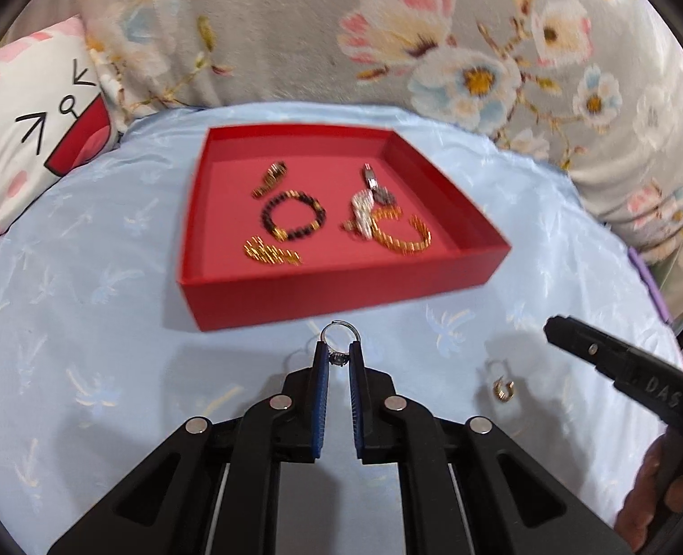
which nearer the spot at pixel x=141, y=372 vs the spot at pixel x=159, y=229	spot at pixel x=141, y=372
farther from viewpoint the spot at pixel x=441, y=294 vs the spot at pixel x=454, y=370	spot at pixel x=441, y=294
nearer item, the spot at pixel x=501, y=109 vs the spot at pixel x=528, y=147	spot at pixel x=501, y=109
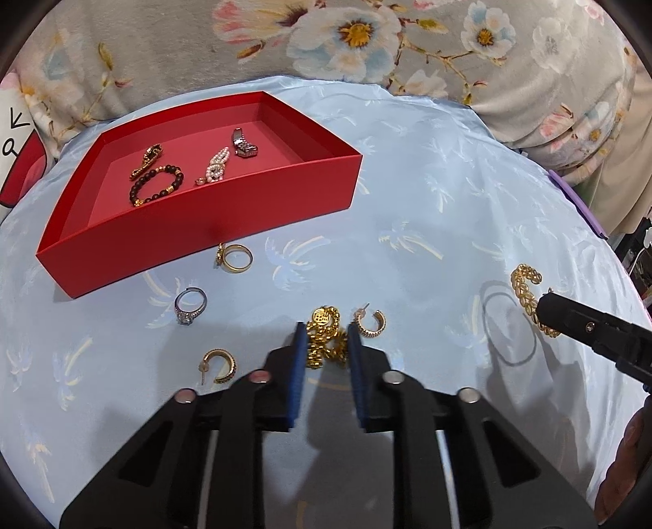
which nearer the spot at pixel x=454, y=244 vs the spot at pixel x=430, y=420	spot at pixel x=430, y=420
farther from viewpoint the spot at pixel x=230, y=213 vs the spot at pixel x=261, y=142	spot at pixel x=261, y=142
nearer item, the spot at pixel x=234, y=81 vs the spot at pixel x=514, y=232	spot at pixel x=514, y=232
